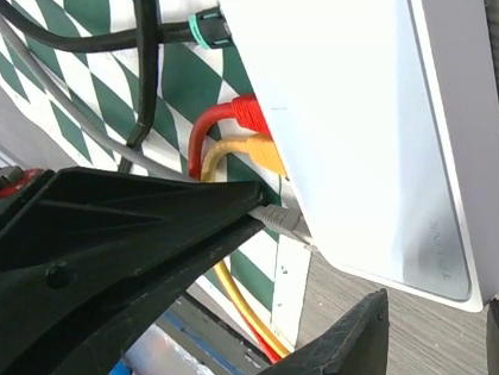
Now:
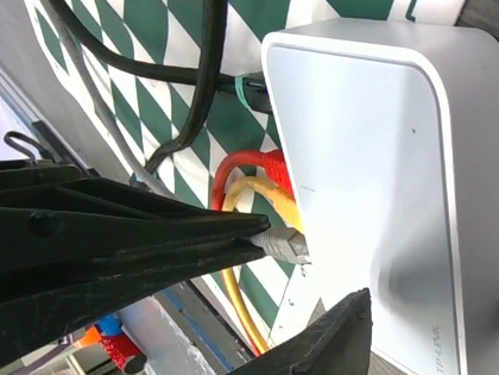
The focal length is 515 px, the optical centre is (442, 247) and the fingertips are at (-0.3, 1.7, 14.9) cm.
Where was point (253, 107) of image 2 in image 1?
[210, 43]
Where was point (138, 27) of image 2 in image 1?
[80, 12]
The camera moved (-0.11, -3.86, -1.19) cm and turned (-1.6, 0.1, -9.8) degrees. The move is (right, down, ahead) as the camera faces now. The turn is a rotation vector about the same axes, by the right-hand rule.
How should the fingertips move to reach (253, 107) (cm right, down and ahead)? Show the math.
Same point in image 1: (210, 43)
Lens distortion: small
With the camera's turn undone = (210, 43) rotated by (1.6, -0.1, 9.8) degrees = (246, -11)
Disparity in y = -11 - 107 = -118 px
Pixels from centre = -11 - 247 = -258 px
Depth = (focal length * move down - pixels from centre * move ahead) / disparity = (515 * (-3.86) - (-258) * (-1.19)) / (-118) = (-1987.9 - 307.02) / (-118) = -2294.92 / (-118) = 19.4 cm
Right of the camera = (x - centre x) * depth / focal length = (253 - 442) * 19.4 / 515 = -7.1 cm
Down from the camera = (y - centre y) * depth / focal length = (107 - 247) * 19.4 / 515 = -5.3 cm
Offset = (right, down, depth) - fingertips = (-7.1, -5.3, 19.4) - (-0.3, 1.7, 14.9) = (-6.8, -7.0, 4.5) cm
Would closing now pinch that exact spot? no
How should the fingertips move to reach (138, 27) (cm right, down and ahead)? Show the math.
Same point in image 1: (80, 12)
Lens distortion: small
With the camera's turn undone = (80, 12) rotated by (1.6, -0.1, 9.8) degrees = (121, -65)
Disparity in y = -65 - 27 = -92 px
Pixels from centre = -65 - 247 = -312 px
Depth = (focal length * move down - pixels from centre * move ahead) / disparity = (515 * (-3.86) - (-312) * (-1.19)) / (-92) = (-1987.9 - 371.28) / (-92) = -2359.18 / (-92) = 25.6 cm
Right of the camera ~ -15.3 cm
Down from the camera ~ -11.1 cm
Offset = (right, down, depth) - fingertips = (-15.3, -11.1, 25.6) - (-0.3, 1.7, 14.9) = (-15.0, -12.8, 10.7) cm
Would closing now pinch that exact spot? no
